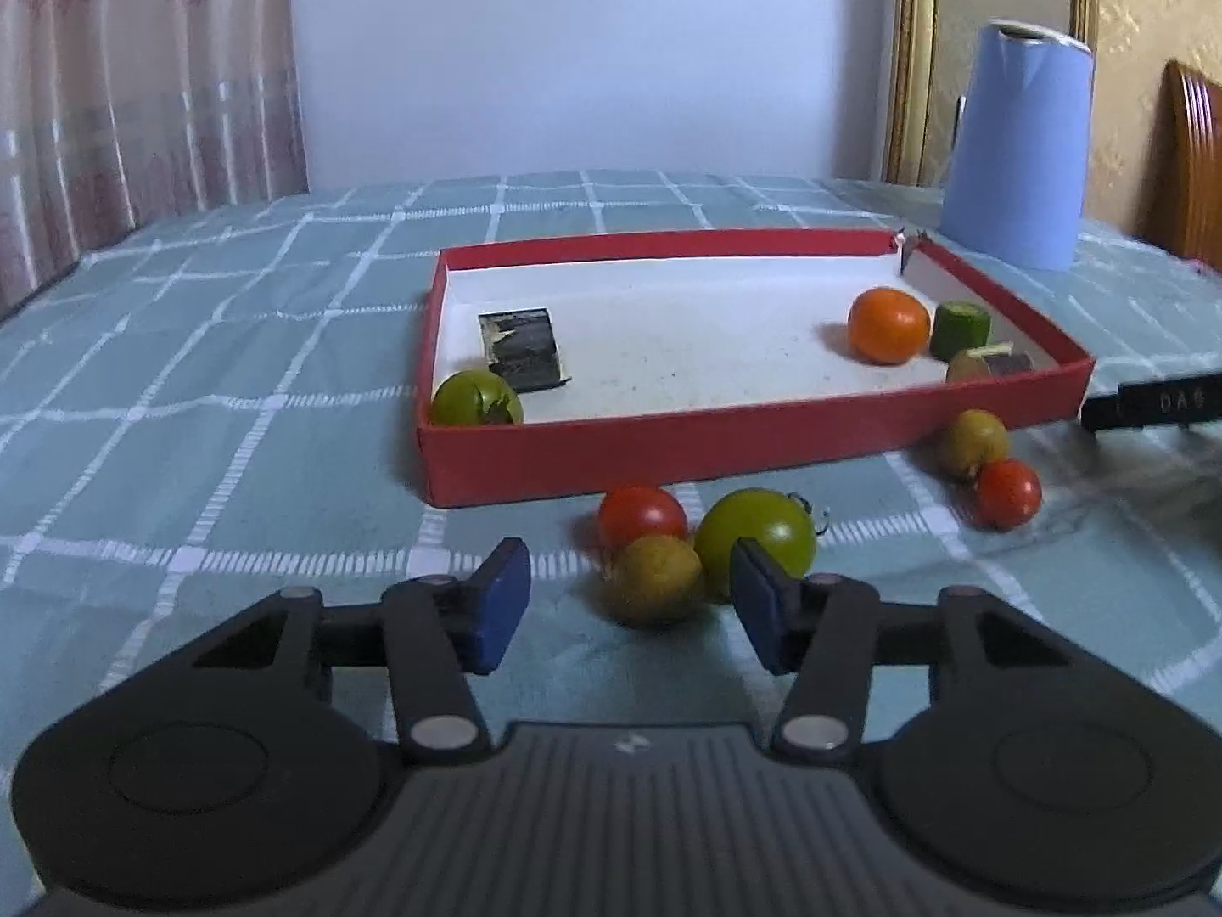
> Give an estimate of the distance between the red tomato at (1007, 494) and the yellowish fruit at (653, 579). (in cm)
13.6
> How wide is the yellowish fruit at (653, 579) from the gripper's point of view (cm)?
2.9
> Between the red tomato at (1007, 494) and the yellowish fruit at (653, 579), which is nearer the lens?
yellowish fruit
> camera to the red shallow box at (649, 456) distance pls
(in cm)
21.6
